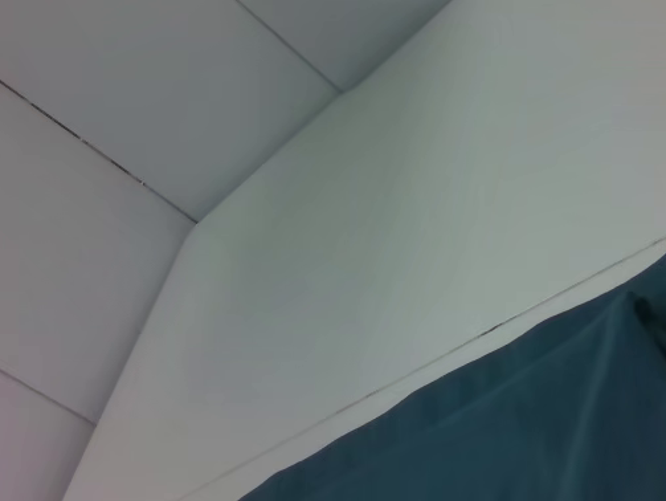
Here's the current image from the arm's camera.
the blue shirt @ 570,453 depth estimate	37.3 cm.
point 41,312 depth estimate	112.6 cm.
point 190,218 depth estimate	132.6 cm.
